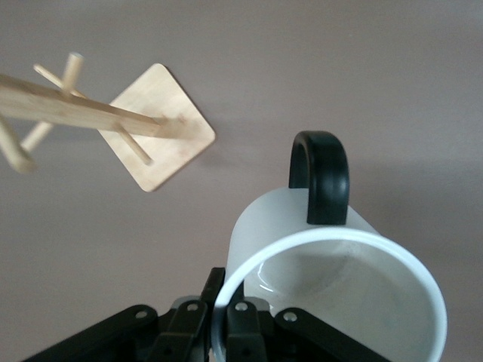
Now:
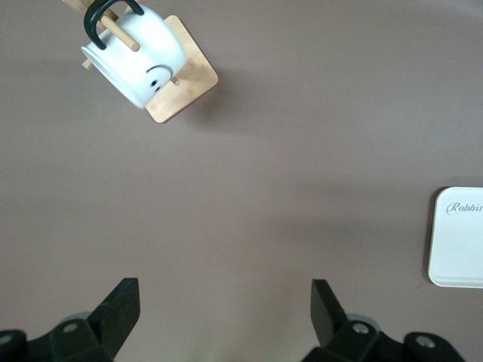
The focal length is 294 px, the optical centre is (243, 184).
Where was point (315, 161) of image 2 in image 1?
hidden
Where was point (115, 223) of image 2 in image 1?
[103, 309]
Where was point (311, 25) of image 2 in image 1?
[329, 60]
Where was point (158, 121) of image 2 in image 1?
[146, 190]
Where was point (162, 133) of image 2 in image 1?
[152, 202]
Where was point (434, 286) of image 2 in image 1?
out of view
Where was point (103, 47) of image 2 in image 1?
moved
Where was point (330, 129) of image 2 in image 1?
[362, 190]
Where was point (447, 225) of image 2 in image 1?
out of view
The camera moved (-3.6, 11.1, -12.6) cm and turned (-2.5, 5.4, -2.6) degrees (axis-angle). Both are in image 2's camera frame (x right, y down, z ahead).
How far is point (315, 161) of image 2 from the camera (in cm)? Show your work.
Same point in image 1: hidden, so can't triangulate
Depth by eye ≈ 62.0 cm
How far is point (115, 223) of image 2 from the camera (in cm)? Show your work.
Same point in image 1: (103, 309)
Lens distortion: small
Corrected for the turn = (103, 309) rotated by (2.5, -5.4, 2.6) degrees = (65, 293)
Shift in y = 293 − 223 = 70 px
Pixels from centre = 293 − 184 = 109 px
Depth = (focal length × move down − pixels from centre × move ahead) ÷ shift = (294 × 11.1 − 109 × (-12.6)) ÷ 70 = (3263.4 − (-1373.4)) ÷ 70 = 4636.8 ÷ 70 = 66.2 cm
